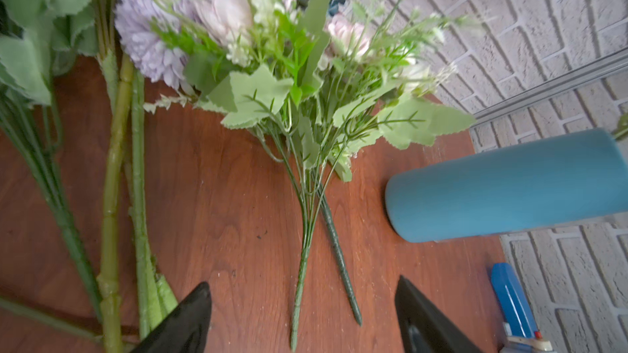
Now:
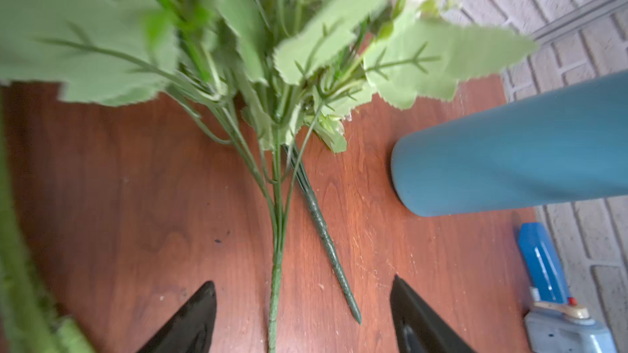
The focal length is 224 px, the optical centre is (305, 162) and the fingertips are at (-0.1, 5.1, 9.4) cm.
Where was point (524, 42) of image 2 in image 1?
[470, 117]
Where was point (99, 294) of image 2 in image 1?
[179, 263]
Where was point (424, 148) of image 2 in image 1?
[411, 184]
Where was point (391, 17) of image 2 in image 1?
[396, 94]
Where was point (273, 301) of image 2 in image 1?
[299, 290]
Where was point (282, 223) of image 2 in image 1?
[310, 228]
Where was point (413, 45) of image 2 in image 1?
[409, 111]
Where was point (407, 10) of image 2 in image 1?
[406, 91]
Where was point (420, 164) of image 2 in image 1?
[409, 196]
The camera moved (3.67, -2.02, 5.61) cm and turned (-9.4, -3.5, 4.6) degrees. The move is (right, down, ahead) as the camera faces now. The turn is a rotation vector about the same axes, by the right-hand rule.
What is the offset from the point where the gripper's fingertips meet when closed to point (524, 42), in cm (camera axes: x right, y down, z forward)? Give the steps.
Match in image 1: (470, 117)
Lens distortion: small
Corrected for the turn = (470, 117) rotated by (9.4, 3.5, -4.6) degrees = (496, 58)
Disparity in x = 496 − 524 = -28 px
Pixels from centre = 496 − 305 = 191 px
Depth = (focal length × move right − pixels from centre × move ahead) ÷ disparity = (224 × 3.67 − 191 × 5.61) ÷ (-28) = (822.08 − 1071.51) ÷ (-28) = -249.43 ÷ (-28) = 8.9 cm
Right of the camera ≈ 8.7 cm
Down from the camera ≈ -4.5 cm
From the fingertips = (right, down, depth) − fingertips = (8.7, -4.5, 8.9) − (-0.1, 5.1, 9.4) = (8.8, -9.6, -0.5) cm
If I closed now, would that point be between the fingertips? no
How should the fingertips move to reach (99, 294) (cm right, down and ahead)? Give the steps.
Match in image 1: (179, 263)
Lens distortion: small
Corrected for the turn = (179, 263) rotated by (9.4, 3.5, -4.6) degrees = (209, 227)
Disparity in x = 209 − 99 = 110 px
Pixels from centre = 209 − 305 = -96 px
Depth = (focal length × move right − pixels from centre × move ahead) ÷ disparity = (224 × 3.67 − (-96) × 5.61) ÷ 110 = (822.08 − (-538.56)) ÷ 110 = 1360.64 ÷ 110 = 12.4 cm
Right of the camera ≈ -11.4 cm
Down from the camera ≈ 6.8 cm
From the fingertips = (right, down, depth) − fingertips = (-11.4, 6.8, 12.4) − (-0.1, 5.1, 9.4) = (-11.3, 1.7, 3.0) cm
If I closed now, would that point be between the fingertips? no
